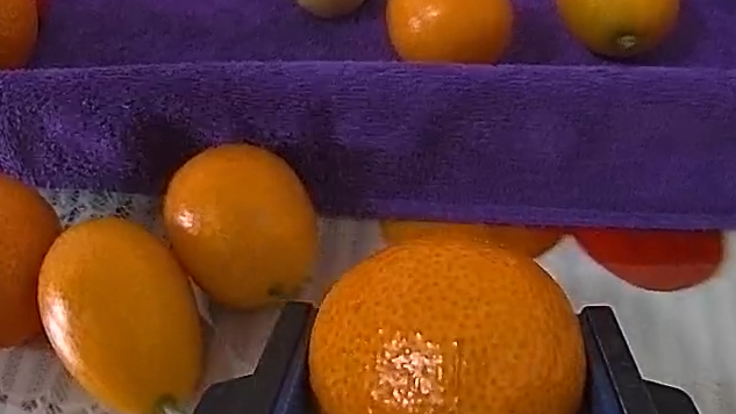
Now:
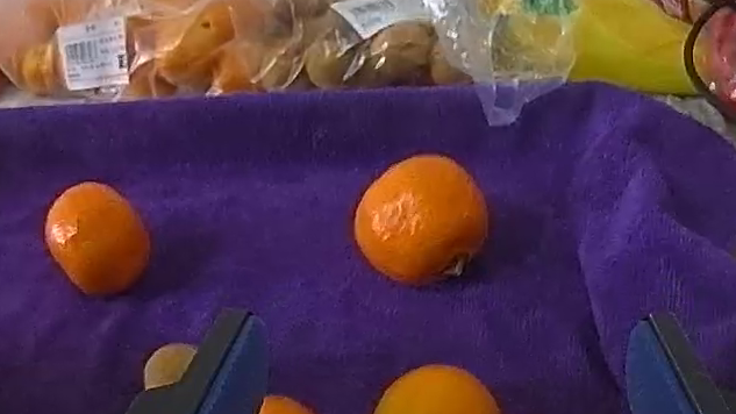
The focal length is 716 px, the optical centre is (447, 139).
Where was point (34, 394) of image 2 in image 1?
[155, 11]
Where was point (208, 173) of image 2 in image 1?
out of view
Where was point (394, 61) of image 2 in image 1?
out of view
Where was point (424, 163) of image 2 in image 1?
out of view
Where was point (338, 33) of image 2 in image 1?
out of view
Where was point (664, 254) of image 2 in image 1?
out of view
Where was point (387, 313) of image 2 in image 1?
out of view
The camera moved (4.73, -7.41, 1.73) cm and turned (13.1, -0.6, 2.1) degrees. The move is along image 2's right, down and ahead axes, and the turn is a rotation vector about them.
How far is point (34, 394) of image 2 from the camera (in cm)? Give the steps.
Match in image 1: (155, 11)
Lens distortion: too large to triangulate
Estimated depth ~ 20.1 cm
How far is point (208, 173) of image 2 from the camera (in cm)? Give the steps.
Match in image 1: out of view, so can't triangulate
Estimated depth ~ 29.8 cm
